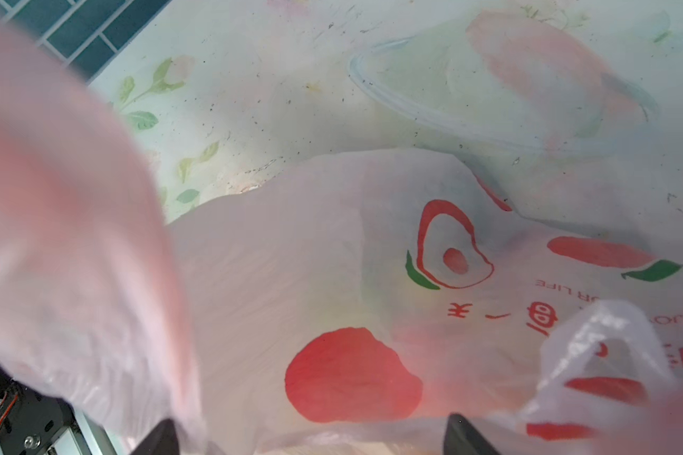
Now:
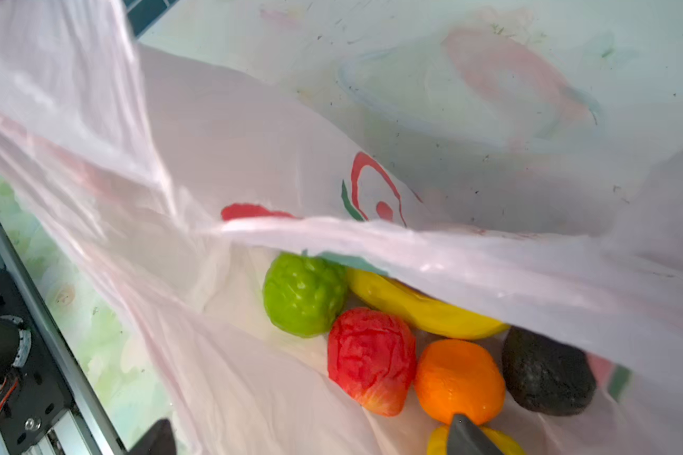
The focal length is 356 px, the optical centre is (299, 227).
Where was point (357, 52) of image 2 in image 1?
[372, 41]
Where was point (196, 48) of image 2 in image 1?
[200, 40]
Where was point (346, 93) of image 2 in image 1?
[360, 88]
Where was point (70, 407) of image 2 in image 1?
[70, 424]
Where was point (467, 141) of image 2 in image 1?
[494, 141]
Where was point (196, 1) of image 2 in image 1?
out of view
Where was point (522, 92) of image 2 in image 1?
[560, 84]
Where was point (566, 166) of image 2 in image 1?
[611, 171]
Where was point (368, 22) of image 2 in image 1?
[384, 7]
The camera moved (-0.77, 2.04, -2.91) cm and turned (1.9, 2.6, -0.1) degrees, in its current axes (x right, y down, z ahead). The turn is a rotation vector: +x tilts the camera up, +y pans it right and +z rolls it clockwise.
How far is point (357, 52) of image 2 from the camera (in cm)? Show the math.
Same point in image 1: (372, 41)
Lens distortion: small, but non-square pixels can throw off triangulation
Depth by eye ≈ 44.5 cm
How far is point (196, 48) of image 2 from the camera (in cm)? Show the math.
Same point in image 1: (200, 40)
Lens distortion: small, but non-square pixels can throw off triangulation
Depth by eye ≈ 51.6 cm
